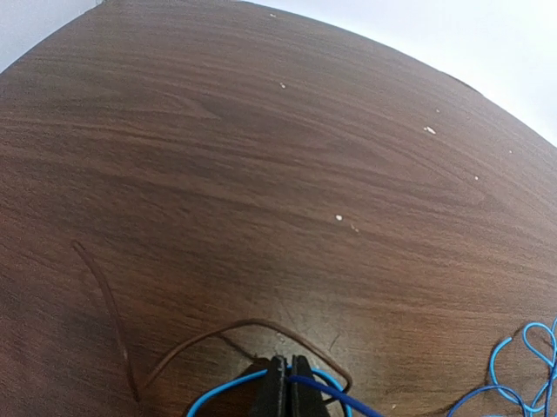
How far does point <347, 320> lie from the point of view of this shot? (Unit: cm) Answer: 11.4
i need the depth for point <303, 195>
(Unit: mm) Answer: 144
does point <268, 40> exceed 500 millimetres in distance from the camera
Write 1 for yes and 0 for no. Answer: 0
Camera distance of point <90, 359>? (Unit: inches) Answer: 3.2
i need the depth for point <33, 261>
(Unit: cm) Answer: 9.0
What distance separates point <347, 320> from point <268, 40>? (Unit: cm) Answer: 24.2
